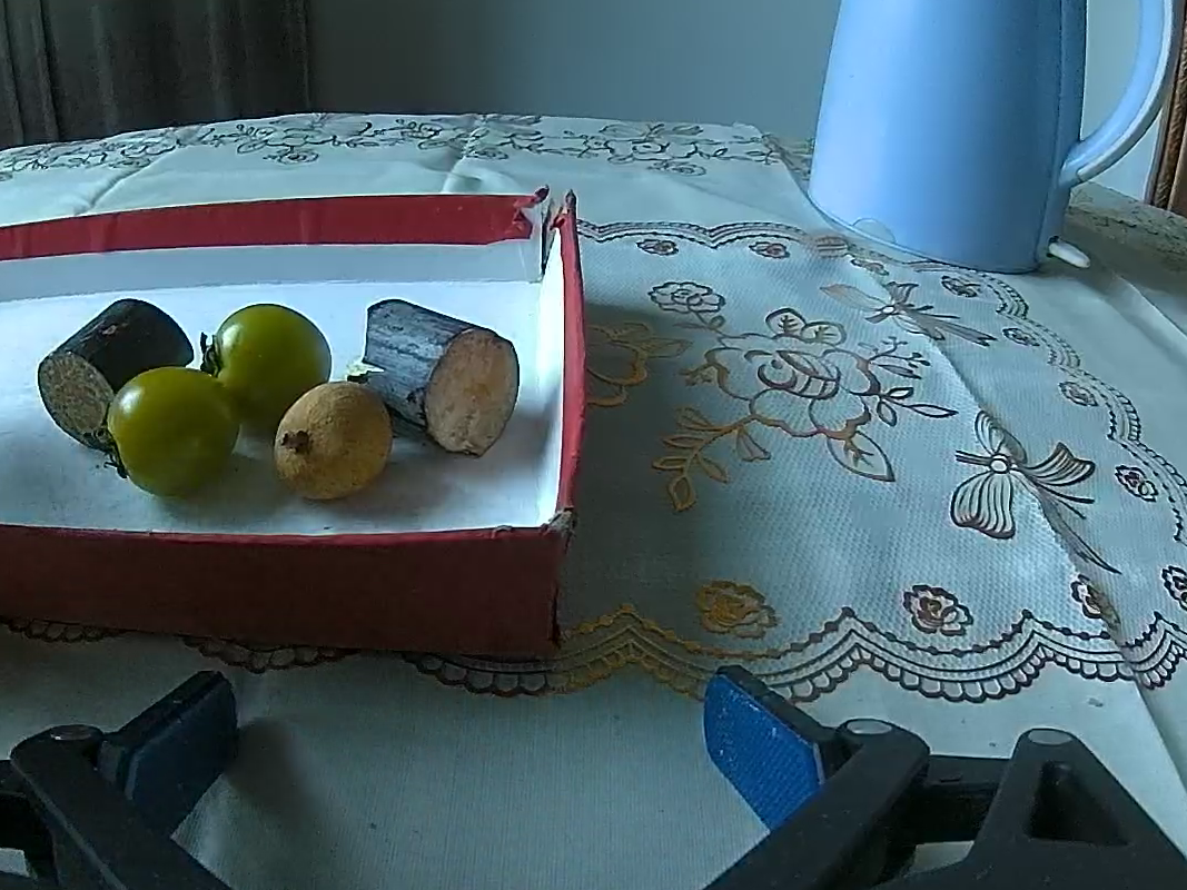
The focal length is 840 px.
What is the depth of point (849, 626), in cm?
17.4
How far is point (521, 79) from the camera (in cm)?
107.1
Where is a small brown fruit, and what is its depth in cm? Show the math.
Position in the image: (333, 441)
Edge pixels: (275, 441), (391, 441)
Size in pixels = 391 - 275 = 116 px
Actual size ~ 2.8 cm
Distance = focal length * actual size / size in pixels = 840 * 2.8 / 116 = 20.3 cm
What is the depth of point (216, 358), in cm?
22.0
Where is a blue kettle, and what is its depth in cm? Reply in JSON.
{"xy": [951, 149], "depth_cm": 33.7}
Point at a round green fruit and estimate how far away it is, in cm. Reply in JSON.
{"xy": [172, 421], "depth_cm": 19.5}
